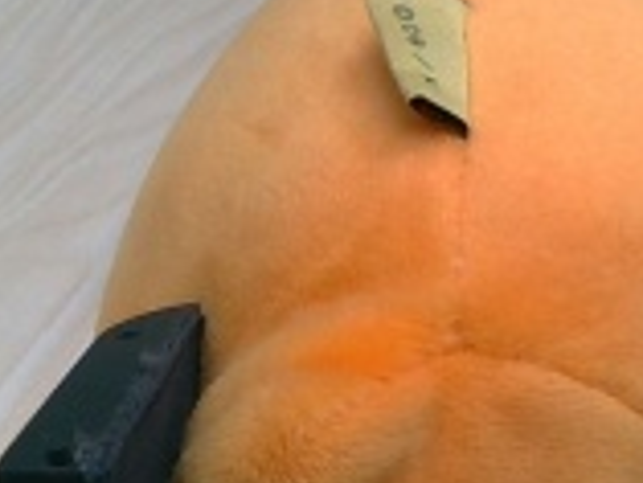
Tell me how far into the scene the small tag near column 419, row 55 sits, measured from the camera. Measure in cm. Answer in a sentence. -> The camera is separated from the small tag near column 419, row 55 by 8.4 cm.
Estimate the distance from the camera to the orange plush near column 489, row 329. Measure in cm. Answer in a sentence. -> From the lens, the orange plush near column 489, row 329 is about 7.6 cm away.
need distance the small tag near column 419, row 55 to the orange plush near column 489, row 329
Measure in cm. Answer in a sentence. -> A straight line from the small tag near column 419, row 55 to the orange plush near column 489, row 329 would be 2.7 cm long.
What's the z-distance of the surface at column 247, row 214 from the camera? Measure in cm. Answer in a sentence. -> Along the camera's viewing axis, the surface at column 247, row 214 is 8.9 cm out.
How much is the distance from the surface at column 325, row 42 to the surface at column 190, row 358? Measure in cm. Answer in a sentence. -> The distance of the surface at column 325, row 42 from the surface at column 190, row 358 is about 3.5 cm.
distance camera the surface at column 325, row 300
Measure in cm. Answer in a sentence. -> The surface at column 325, row 300 appears at a camera distance of 8.2 cm.
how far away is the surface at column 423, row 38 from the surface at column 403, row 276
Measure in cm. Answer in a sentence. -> The distance separating the surface at column 403, row 276 and the surface at column 423, row 38 is roughly 2.4 cm.
